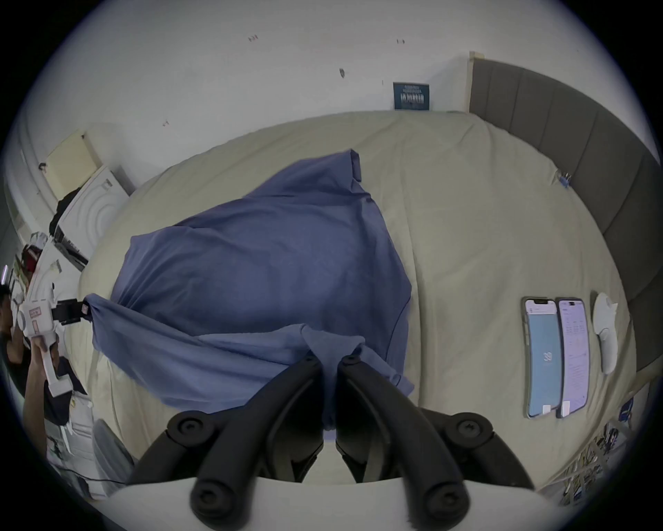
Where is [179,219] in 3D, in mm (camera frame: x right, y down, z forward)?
(-360, -109, 365)

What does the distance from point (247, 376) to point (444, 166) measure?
0.444 m

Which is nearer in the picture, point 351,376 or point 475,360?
point 351,376

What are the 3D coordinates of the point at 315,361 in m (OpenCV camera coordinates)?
(-0.008, 0.048, 0.090)

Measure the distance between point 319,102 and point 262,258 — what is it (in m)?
0.871

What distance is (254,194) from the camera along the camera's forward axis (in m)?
0.291

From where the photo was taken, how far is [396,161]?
13.21 inches

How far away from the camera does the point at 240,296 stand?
0.728 feet

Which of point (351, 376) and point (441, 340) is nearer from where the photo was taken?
point (351, 376)

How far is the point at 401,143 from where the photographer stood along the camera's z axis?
379 millimetres

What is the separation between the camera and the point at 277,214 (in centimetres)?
27.7

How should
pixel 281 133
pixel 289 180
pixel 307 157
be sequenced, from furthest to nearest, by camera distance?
pixel 281 133, pixel 307 157, pixel 289 180

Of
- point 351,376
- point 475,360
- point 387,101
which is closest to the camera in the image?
point 351,376

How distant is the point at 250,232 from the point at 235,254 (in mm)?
41

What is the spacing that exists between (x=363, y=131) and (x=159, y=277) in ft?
1.918

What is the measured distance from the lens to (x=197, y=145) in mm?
802

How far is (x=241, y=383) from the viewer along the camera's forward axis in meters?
0.151

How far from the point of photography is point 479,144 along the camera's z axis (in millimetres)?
343

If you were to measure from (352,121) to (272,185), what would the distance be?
0.456 m

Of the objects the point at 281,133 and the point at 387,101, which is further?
the point at 387,101

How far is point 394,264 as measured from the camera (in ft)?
0.686

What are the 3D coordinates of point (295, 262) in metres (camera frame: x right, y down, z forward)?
(-0.043, -0.003, 0.232)

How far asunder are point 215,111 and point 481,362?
126.1cm
